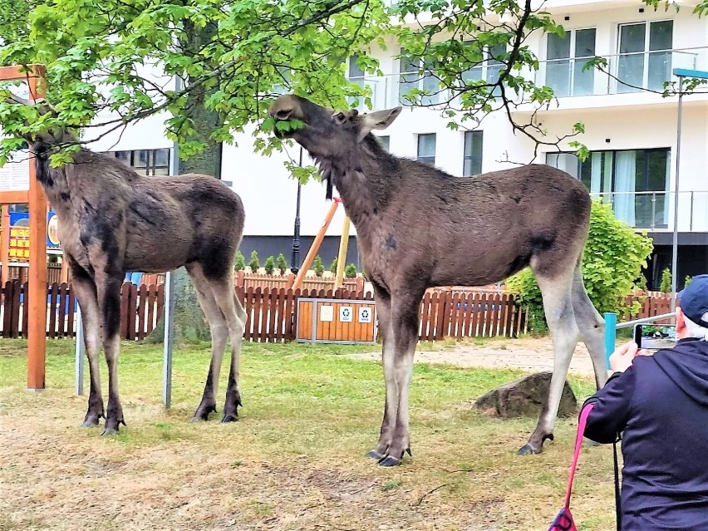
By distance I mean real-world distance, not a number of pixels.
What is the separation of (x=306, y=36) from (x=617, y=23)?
25019mm

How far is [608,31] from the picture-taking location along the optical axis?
1141 inches

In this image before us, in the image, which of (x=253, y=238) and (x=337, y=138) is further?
(x=253, y=238)

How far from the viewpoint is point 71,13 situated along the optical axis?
21.6ft

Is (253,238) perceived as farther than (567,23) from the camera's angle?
Yes

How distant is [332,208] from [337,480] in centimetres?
1395

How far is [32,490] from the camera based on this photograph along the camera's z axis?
5891 millimetres

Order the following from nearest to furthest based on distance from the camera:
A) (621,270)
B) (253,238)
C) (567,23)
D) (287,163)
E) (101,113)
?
(101,113)
(287,163)
(621,270)
(567,23)
(253,238)

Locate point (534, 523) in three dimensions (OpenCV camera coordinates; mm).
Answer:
(1083, 1544, 5152)

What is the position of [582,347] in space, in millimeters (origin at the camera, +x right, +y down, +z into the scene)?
(5000, 1803, 18844)

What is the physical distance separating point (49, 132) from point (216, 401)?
10.6 ft

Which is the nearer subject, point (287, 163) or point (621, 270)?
point (287, 163)

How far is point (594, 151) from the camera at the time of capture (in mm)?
29484

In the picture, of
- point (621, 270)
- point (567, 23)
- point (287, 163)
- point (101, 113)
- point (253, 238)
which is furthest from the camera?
point (253, 238)

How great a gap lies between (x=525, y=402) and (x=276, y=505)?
3.77 meters

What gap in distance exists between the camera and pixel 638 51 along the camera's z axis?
1113 inches

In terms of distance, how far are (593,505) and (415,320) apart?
1884mm

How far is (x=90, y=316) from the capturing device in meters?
7.99

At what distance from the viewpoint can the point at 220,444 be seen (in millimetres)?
7172

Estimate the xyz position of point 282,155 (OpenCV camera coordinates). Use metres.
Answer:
(-2.81, -4.34, 34.00)

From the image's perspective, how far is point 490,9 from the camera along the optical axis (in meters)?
8.57

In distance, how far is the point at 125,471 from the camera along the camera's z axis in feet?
20.9

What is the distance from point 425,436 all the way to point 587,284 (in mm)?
11955
